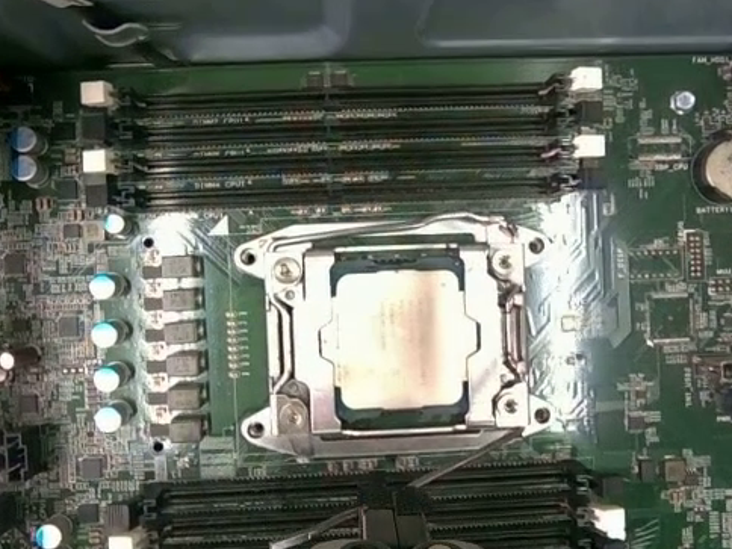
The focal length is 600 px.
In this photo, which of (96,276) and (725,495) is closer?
(96,276)

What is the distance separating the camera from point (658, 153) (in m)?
0.205

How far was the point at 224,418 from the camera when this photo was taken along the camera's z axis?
7.70 inches

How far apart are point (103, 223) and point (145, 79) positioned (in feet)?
0.160

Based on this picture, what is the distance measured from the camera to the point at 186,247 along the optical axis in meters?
0.195

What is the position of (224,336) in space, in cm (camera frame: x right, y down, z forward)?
(-4.6, 2.0, 19.6)

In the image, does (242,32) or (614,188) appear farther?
(614,188)

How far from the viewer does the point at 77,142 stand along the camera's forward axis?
7.61 inches

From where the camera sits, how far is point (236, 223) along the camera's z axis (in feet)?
0.643

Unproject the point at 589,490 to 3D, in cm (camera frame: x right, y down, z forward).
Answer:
(7.1, 6.9, 19.0)

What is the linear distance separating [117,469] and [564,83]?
190 millimetres

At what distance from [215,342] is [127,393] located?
33 millimetres

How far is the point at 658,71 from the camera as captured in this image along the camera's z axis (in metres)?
0.205

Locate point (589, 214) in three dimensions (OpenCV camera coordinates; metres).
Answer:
(0.075, -0.020, 0.203)

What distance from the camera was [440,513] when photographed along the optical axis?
19.6 centimetres

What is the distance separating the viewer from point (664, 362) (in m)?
0.205

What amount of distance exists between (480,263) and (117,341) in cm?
11.8

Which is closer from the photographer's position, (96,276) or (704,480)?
(96,276)

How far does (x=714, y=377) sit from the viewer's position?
0.663 feet

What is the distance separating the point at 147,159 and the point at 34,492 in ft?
0.377

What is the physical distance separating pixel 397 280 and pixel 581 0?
0.096 meters
